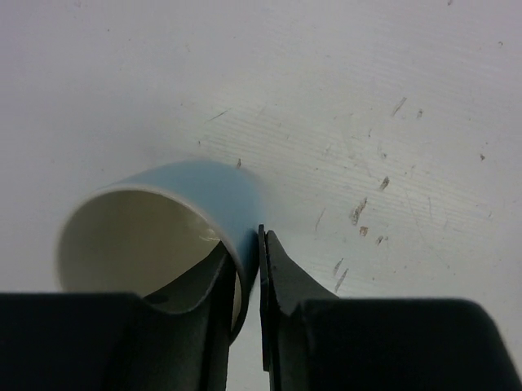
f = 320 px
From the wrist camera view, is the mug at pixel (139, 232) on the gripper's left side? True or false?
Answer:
True.
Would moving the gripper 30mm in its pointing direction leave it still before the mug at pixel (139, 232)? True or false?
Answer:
False.
